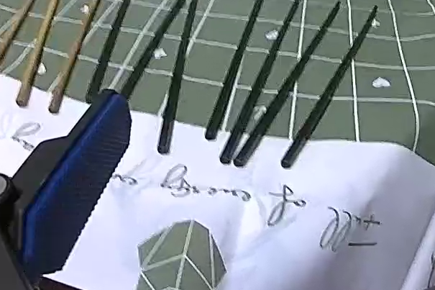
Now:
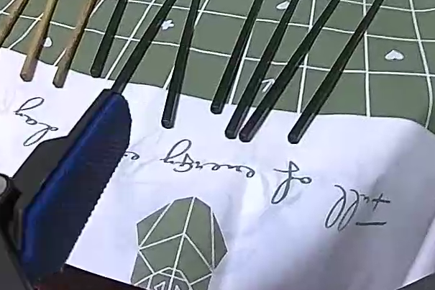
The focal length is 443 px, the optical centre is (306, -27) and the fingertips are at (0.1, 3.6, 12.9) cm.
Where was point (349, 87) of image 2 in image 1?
[338, 113]
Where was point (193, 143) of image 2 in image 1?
[189, 168]
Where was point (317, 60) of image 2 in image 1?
[307, 88]
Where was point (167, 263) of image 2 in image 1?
[168, 283]
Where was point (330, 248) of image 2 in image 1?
[325, 268]
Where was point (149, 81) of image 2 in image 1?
[144, 108]
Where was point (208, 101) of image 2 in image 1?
[202, 128]
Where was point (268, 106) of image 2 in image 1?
[261, 133]
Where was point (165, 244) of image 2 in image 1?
[166, 265]
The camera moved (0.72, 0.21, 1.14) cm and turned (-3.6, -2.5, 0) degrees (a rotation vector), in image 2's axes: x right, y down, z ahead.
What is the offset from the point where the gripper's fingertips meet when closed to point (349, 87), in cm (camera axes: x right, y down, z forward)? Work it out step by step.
Match in image 1: (338, 113)
Lens distortion: small
Corrected for the turn = (338, 113) rotated by (3.6, 2.5, 0) degrees = (357, 83)
Parallax in x = 357 − 349 = 8 px, too small to triangulate
Estimated depth ≈ 32.0 cm
Right of the camera ≈ 3.2 cm
Down from the camera ≈ 8.5 cm
From the fingertips = (right, down, depth) − fingertips = (3.2, 8.5, 32.0) − (0.1, 3.6, 12.9) = (3.1, 4.9, 19.1) cm
If I closed now, would that point be between the fingertips? no
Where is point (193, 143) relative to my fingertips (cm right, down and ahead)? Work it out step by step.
Match in image 1: (189, 168)
Lens distortion: too large to triangulate
Estimated depth ≈ 26.2 cm
Right of the camera ≈ -7.2 cm
Down from the camera ≈ 10.9 cm
From the fingertips = (right, down, depth) − fingertips = (-7.2, 10.9, 26.2) − (0.1, 3.6, 12.9) = (-7.3, 7.3, 13.3) cm
If I closed now, would that point be between the fingertips? no
